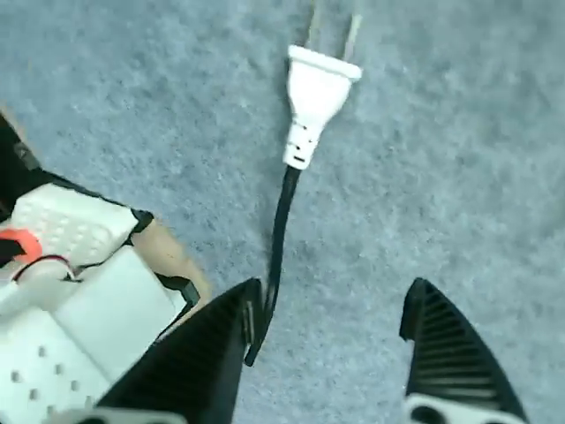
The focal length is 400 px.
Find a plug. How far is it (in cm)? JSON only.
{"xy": [320, 79], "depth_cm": 12.9}
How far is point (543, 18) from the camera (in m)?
0.11
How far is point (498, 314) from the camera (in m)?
0.17
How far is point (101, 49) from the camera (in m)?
0.16
